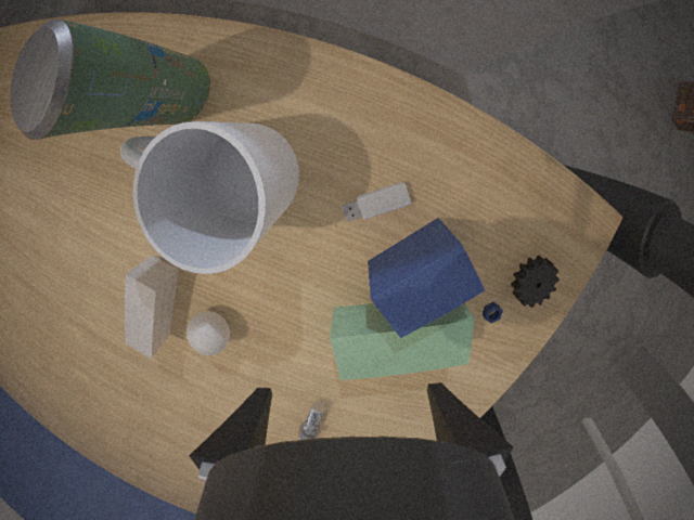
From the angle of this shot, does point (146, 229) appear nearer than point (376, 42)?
Yes

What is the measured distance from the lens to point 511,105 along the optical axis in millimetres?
952

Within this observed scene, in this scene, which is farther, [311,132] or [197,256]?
[311,132]

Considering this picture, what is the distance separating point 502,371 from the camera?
278 mm

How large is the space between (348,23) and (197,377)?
43.81 inches

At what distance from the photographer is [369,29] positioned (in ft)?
2.718

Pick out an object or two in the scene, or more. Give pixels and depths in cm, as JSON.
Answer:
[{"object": "can", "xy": [101, 82], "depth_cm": 7.9}, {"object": "block", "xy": [392, 354], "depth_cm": 21.7}, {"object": "plug", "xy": [377, 202], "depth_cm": 20.3}, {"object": "nut", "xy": [495, 314], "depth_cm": 24.5}, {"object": "gear", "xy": [535, 281], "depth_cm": 22.0}, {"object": "ball", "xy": [208, 333], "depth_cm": 22.5}]

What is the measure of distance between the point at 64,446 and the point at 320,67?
1.179 meters

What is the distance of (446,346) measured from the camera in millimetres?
213

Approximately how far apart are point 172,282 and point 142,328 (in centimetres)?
5.3

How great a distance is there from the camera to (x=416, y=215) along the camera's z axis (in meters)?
0.214

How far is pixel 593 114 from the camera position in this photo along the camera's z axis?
36.03 inches

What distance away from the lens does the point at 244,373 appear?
287 millimetres

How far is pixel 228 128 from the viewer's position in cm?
12.3

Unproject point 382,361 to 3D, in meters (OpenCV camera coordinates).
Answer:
(0.027, 0.077, 0.220)

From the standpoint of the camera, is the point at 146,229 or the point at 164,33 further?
the point at 164,33

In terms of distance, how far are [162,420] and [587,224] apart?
1.917 feet

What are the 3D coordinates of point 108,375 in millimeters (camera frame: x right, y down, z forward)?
(-345, 168, 317)
